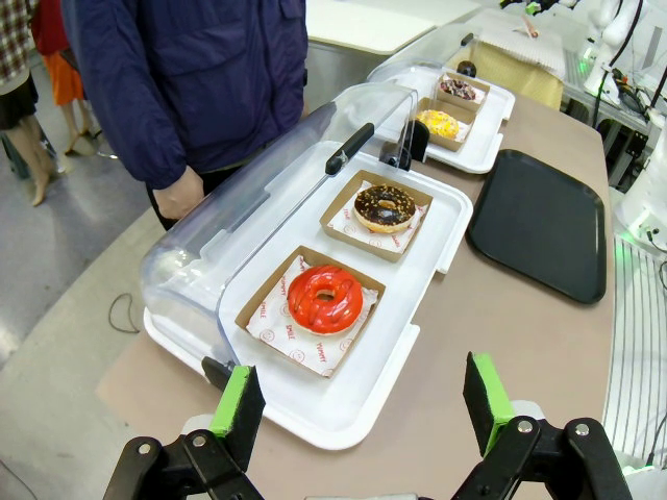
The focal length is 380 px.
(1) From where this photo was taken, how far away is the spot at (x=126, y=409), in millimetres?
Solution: Around 381 millimetres.
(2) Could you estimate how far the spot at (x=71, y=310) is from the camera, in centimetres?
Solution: Around 138.3 centimetres.
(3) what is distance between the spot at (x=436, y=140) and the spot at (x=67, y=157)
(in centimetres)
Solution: Around 256.7 centimetres.
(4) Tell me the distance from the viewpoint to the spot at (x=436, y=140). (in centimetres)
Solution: Around 70.8 centimetres.
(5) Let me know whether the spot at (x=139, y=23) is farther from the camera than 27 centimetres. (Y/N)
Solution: Y.
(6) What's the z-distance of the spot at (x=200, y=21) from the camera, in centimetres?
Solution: Around 43.6 centimetres.
